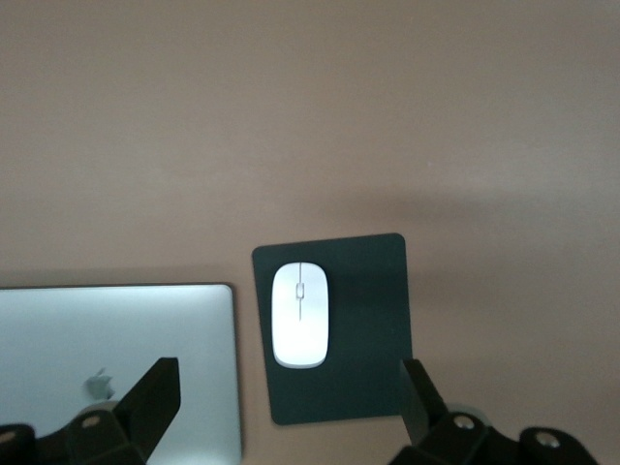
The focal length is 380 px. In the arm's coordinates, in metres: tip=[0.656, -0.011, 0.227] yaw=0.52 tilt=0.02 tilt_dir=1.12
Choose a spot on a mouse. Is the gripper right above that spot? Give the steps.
Mouse: at (300, 293)
Spot straight below the gripper: (300, 278)
Offset right in the picture ≈ 0.000 m
Offset up in the picture ≈ -0.015 m
Picture right, in the arm's axes = (cos(yaw), sin(yaw)) = (cos(0.52), sin(0.52)) = (0.868, 0.497)
Picture up, in the arm's axes = (-sin(yaw), cos(yaw)) = (-0.497, 0.868)
Move = offset right · picture right + offset up · picture up = 0.000 · (0.868, 0.497) + (-0.015) · (-0.497, 0.868) = (0.007, -0.013) m
Target = tip + move = (0.656, -0.011) + (0.007, -0.013) = (0.663, -0.024) m
Length of the move = √(0.007² + (-0.013)²) = 0.015 m
Lined up (within 0.02 m)? 0.015 < 0.02, so yes
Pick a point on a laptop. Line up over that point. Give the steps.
Laptop: at (78, 344)
Spot straight below the gripper: (300, 278)
Offset right in the picture ≈ -0.241 m
Offset up in the picture ≈ -0.068 m
Picture right, in the arm's axes = (cos(yaw), sin(yaw)) = (cos(0.52), sin(0.52)) = (0.868, 0.497)
Picture up, in the arm's axes = (-sin(yaw), cos(yaw)) = (-0.497, 0.868)
Move = offset right · picture right + offset up · picture up = -0.241 · (0.868, 0.497) + (-0.068) · (-0.497, 0.868) = (-0.175, -0.179) m
Target = tip + move = (0.656, -0.011) + (-0.175, -0.179) = (0.481, -0.190) m
Length of the move = √((-0.175)² + (-0.179)²) = 0.250 m
Already lined up (within 0.02 m)? 0.250 ≥ 0.02, so no
